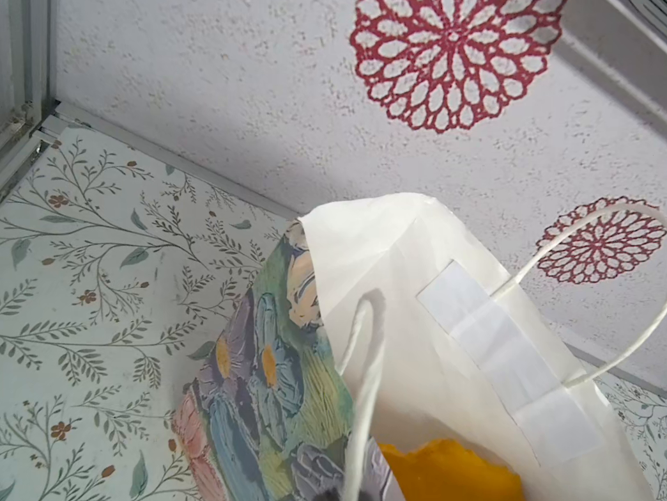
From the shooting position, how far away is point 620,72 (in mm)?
453

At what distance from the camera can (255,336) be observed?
0.714 ft

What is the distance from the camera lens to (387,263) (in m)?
0.282

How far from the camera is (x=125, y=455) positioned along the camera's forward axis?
1.141ft

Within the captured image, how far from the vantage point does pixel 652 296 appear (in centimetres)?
68.3

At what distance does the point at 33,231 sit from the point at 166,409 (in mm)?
204

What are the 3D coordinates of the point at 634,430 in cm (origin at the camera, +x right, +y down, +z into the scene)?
(50.8, 28.5, 69.9)

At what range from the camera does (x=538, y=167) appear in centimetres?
54.3

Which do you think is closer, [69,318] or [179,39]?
[69,318]

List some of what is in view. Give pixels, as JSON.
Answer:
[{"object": "cord handle", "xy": [362, 397]}]

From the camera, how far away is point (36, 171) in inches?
17.72

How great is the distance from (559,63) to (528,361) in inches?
13.37

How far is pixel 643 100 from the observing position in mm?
470

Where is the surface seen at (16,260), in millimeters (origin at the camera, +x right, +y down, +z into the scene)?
(-284, 10, 392)

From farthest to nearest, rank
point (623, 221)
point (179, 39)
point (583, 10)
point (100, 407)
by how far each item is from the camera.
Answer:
point (623, 221) → point (179, 39) → point (583, 10) → point (100, 407)

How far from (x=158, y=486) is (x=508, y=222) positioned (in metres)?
0.519

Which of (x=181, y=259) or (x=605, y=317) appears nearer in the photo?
(x=181, y=259)

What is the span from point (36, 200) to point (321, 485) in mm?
408
